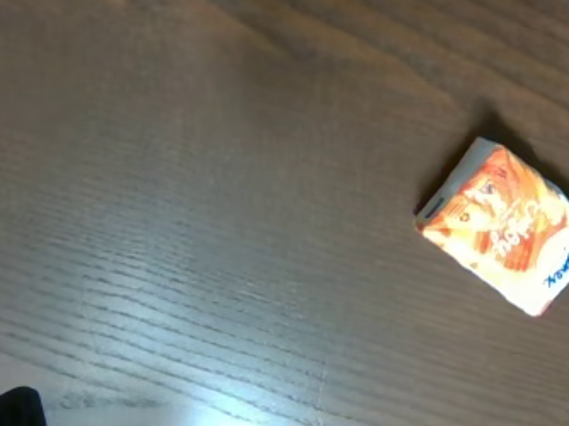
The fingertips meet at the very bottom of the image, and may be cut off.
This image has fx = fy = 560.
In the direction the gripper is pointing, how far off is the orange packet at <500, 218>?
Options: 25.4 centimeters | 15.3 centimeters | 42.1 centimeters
15.3 centimeters

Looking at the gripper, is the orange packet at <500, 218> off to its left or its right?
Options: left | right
right

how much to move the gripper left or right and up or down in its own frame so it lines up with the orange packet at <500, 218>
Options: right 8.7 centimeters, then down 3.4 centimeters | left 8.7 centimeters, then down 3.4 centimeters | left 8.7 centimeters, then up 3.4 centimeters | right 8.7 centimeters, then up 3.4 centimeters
right 8.7 centimeters, then down 3.4 centimeters

